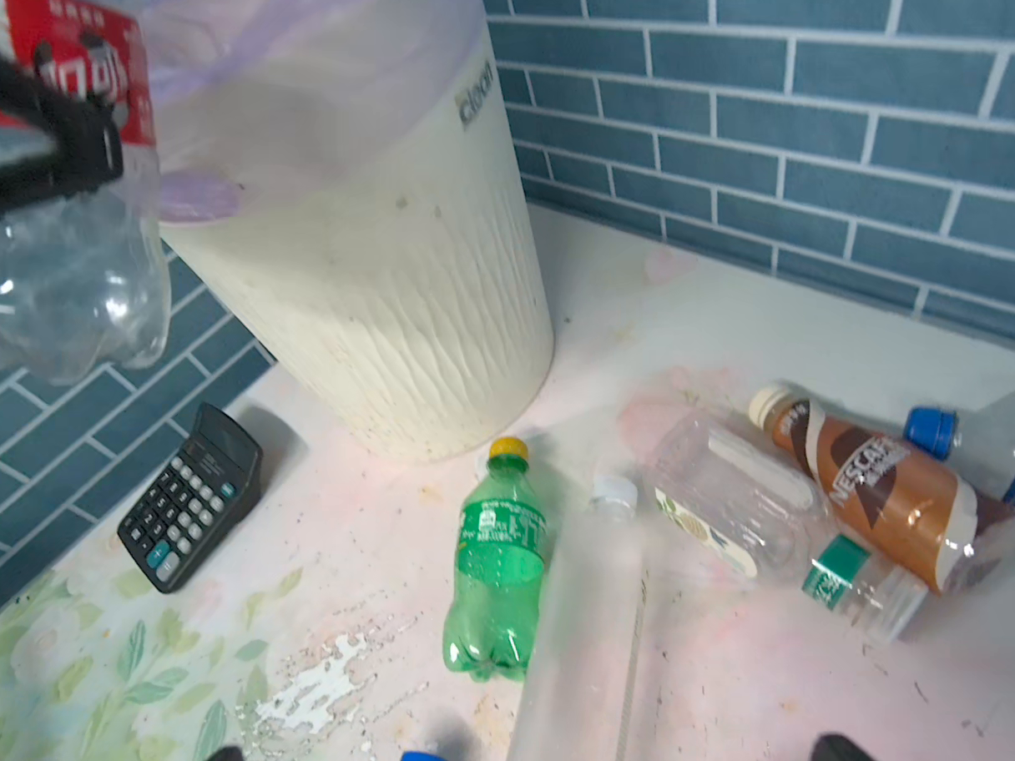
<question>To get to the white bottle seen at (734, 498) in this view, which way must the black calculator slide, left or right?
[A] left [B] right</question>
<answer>[B]</answer>
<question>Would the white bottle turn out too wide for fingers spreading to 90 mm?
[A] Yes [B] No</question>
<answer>[B]</answer>
